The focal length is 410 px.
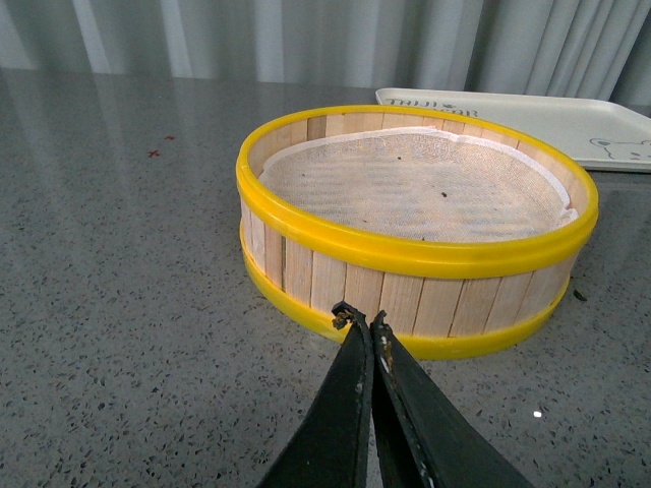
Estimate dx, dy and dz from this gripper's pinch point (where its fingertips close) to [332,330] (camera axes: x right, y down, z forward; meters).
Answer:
(-0.005, 0.021, 0.109)

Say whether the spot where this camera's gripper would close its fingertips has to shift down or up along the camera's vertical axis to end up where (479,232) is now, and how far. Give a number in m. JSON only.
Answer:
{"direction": "up", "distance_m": 0.033}

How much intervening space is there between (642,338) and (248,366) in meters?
0.218

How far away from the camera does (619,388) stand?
19.6cm

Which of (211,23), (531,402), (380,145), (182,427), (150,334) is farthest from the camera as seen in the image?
(211,23)

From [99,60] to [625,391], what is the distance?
79.5 centimetres

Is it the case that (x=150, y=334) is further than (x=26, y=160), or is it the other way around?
(x=26, y=160)

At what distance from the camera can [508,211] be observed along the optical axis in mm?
282

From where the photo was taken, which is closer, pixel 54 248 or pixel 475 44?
pixel 54 248

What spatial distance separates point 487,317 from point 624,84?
75.9 cm

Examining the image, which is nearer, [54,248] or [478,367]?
[478,367]

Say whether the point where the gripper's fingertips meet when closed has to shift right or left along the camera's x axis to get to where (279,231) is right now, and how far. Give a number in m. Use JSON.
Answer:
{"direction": "left", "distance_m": 0.032}

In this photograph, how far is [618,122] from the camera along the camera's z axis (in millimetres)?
601

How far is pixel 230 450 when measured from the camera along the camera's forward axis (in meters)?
0.162

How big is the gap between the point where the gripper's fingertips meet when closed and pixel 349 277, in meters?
0.089

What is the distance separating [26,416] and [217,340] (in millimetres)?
84

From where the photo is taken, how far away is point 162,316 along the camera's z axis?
0.221 m

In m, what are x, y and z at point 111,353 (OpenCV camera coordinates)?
(-0.105, 0.051, 0.199)

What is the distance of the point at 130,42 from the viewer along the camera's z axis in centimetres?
67.2

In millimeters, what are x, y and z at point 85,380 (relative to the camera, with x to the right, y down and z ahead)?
(-110, 60, 185)

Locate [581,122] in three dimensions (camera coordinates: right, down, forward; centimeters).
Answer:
(37.9, -18.9, 59.5)

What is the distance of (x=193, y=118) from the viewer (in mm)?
512

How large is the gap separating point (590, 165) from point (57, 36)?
802 mm

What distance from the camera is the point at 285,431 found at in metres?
0.170

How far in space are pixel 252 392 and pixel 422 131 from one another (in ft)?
0.872

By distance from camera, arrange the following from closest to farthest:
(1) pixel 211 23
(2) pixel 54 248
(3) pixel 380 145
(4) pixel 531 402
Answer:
(4) pixel 531 402 < (2) pixel 54 248 < (3) pixel 380 145 < (1) pixel 211 23

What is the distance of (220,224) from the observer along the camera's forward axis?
303 millimetres
